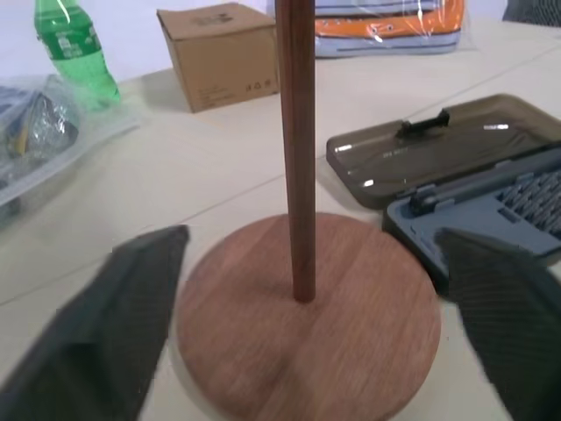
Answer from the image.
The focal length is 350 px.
In the real scene, the lid at [442, 144] and the point at [197, 341] are separated by 25.4 cm, point to point.
The range from the camera to the point at [197, 341] is 17.4 cm.
From the lens, the point at [379, 147] is about 30.1 cm away.
In the depth comparison of the lid at [442, 144] and the point at [369, 269], the closer one is the point at [369, 269].
The camera sees the point at [445, 244] at a depth of 9.4 cm.
